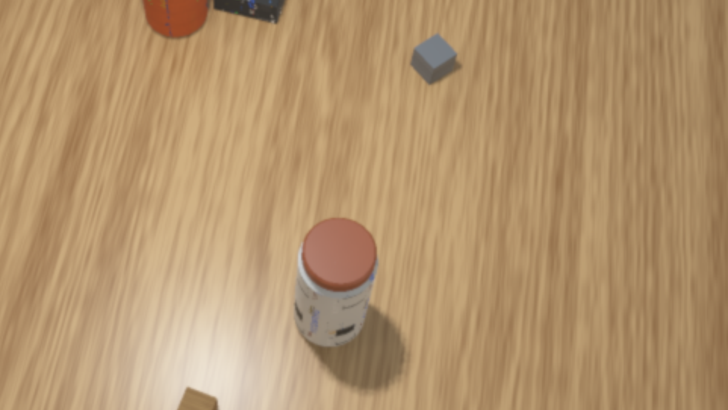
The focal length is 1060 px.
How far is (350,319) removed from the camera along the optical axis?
0.873 m

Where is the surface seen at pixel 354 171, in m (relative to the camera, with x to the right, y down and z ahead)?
(-0.009, -0.031, 1.009)

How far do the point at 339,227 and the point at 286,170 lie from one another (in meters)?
0.194

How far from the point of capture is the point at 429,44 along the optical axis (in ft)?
3.420

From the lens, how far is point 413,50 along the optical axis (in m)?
1.043

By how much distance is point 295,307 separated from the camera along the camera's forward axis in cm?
90.3

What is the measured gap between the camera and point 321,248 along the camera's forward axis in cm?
81.4

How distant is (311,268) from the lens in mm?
806

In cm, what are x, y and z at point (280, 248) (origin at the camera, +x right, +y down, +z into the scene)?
(-7.6, 4.0, 96.8)

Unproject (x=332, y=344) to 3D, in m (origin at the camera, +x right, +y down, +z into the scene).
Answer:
(-0.028, 0.120, 0.919)

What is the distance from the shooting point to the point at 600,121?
1.056m

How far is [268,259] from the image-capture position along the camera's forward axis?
962 mm

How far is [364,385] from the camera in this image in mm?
920
